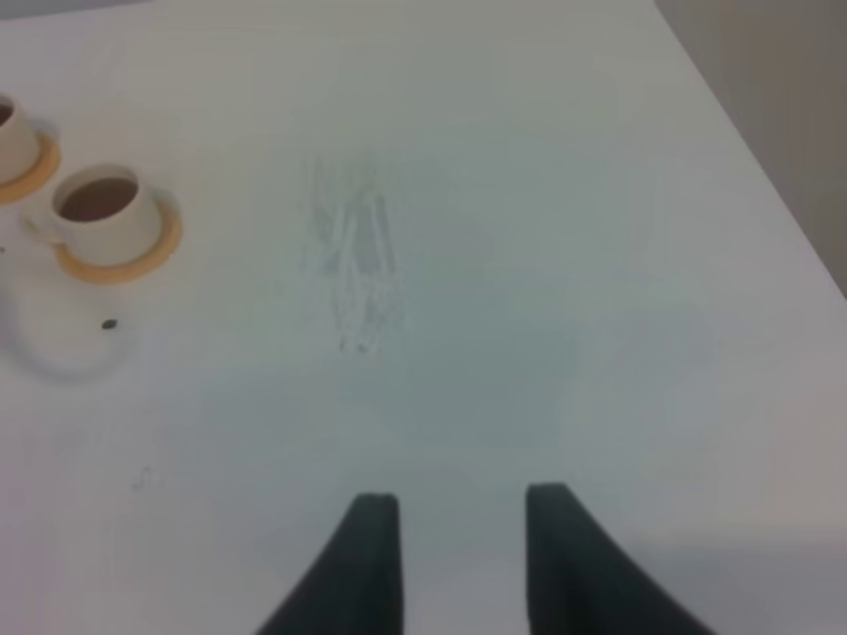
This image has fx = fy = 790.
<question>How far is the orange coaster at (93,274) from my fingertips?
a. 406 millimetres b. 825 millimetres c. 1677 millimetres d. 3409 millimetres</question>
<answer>a</answer>
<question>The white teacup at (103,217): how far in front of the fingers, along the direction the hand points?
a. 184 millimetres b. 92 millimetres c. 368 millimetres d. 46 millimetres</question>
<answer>c</answer>
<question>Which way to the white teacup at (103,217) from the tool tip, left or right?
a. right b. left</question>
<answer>b</answer>
